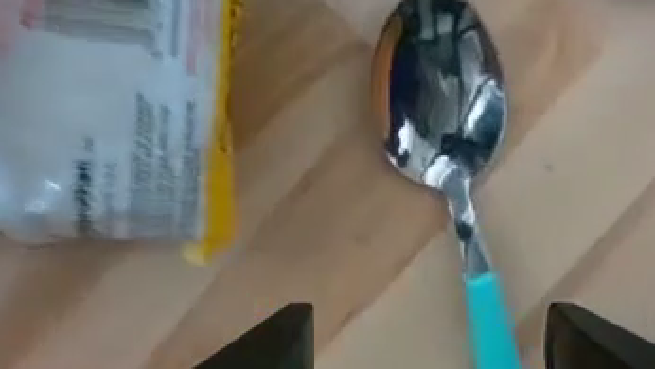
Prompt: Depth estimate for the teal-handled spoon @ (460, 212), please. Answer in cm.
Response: 18.3 cm

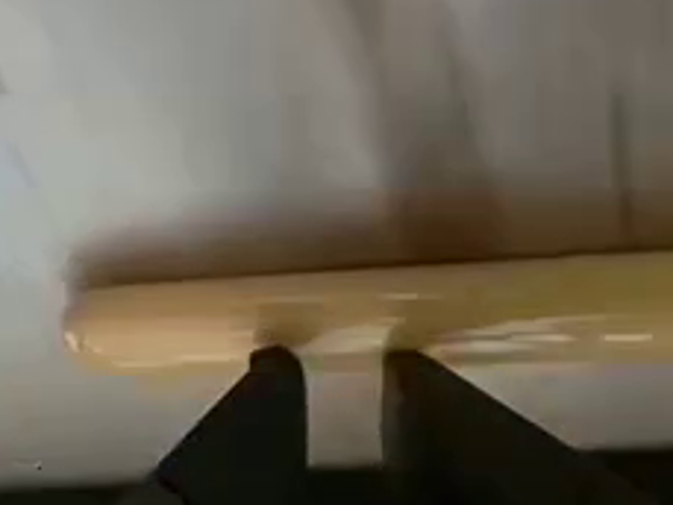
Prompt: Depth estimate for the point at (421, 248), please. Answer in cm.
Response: 10.6 cm

